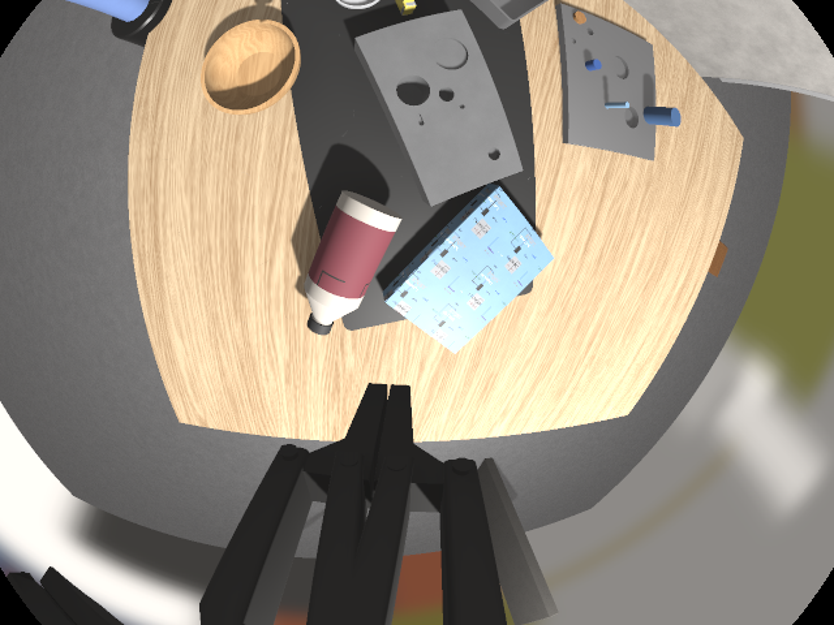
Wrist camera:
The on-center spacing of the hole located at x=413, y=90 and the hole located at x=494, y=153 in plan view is 105 mm.
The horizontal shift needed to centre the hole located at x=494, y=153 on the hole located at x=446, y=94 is 80 mm.
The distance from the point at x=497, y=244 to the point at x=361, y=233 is 164 mm.
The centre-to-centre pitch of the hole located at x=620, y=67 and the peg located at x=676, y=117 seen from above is 89 mm.
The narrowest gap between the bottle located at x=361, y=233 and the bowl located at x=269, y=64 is 117 mm.
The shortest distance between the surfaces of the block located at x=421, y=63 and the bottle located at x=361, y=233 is 31 mm.
